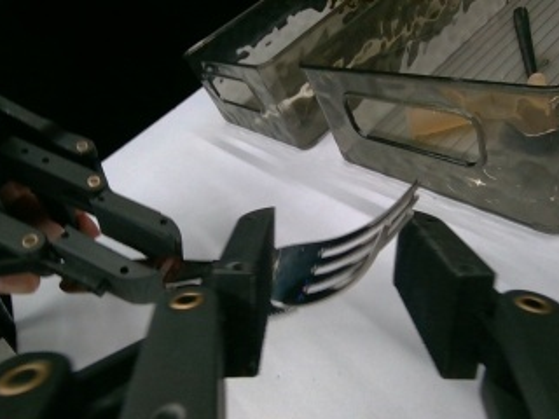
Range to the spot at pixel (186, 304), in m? 0.068 m.
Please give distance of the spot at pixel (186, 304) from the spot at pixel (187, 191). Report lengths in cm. That's roughly 29.0 cm.
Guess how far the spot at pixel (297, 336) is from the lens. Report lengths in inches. The spot at pixel (297, 336) sits about 7.5 in away.
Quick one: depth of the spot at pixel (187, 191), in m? That's 0.348 m.
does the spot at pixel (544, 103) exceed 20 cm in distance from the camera Nope
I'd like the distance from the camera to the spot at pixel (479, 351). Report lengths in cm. About 7.1 cm.
